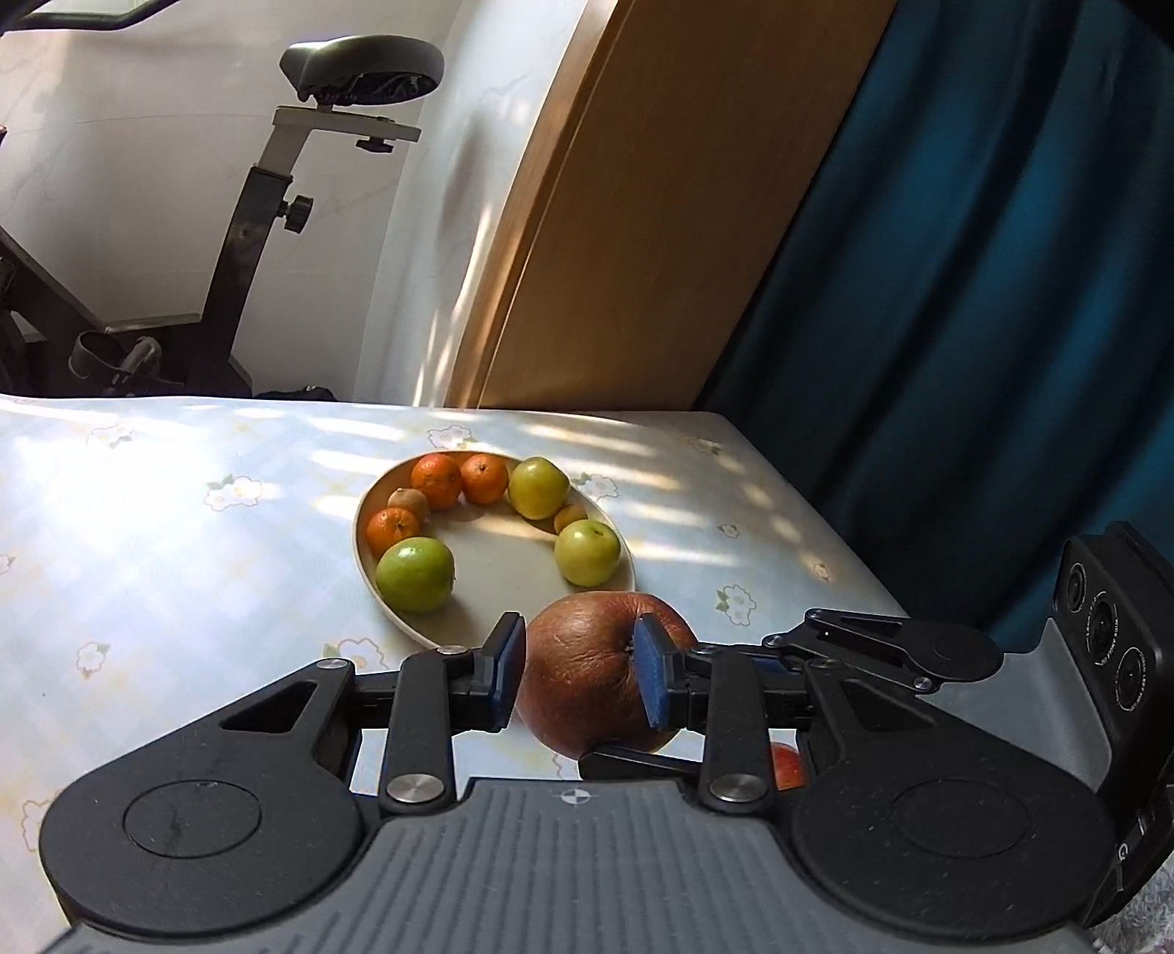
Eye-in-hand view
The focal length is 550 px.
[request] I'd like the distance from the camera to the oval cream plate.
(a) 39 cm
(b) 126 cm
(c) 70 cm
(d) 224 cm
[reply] (a) 39 cm
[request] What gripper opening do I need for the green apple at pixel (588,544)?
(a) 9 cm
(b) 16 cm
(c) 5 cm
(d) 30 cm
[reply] (c) 5 cm
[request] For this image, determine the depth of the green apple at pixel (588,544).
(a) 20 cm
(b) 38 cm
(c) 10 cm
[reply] (b) 38 cm
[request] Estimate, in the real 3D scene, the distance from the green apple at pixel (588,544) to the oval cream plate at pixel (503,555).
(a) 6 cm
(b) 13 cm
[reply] (a) 6 cm
